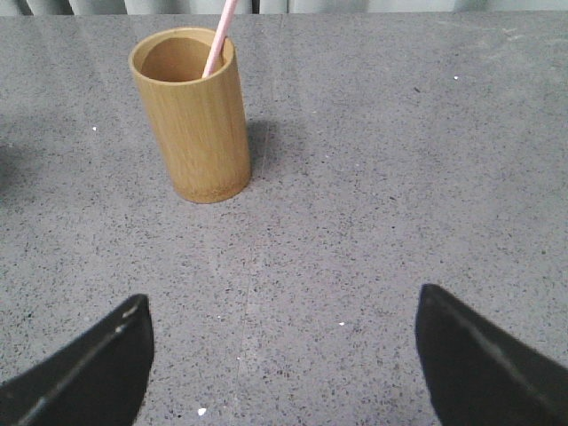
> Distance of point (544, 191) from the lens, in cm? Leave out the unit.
39.5
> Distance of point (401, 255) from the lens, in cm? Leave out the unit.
35.6
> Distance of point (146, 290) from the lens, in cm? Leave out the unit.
34.3
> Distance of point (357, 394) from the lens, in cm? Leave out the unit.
28.6
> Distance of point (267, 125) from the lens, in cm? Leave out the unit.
47.3
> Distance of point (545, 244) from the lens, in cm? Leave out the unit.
35.7
